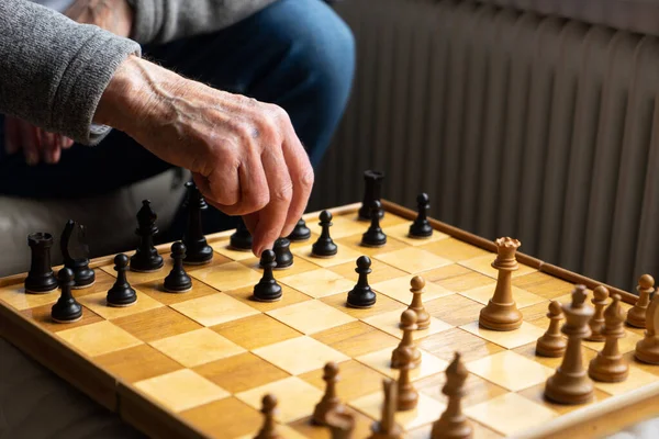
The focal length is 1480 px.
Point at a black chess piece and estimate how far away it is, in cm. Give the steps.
Location: (196, 228)
Opposite edges: (192, 182), (198, 263)
Span in pixels = √((198 − 192)² + (263 − 182)²) = 81 px
Physical span ≈ 7.8 cm
Distance from the camera = focal length × physical span ÷ span in pixels = 1480 × 7.8 ÷ 81 = 142.5 cm
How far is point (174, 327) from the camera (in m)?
1.253
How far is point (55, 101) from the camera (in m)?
1.287
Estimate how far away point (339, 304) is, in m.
1.312
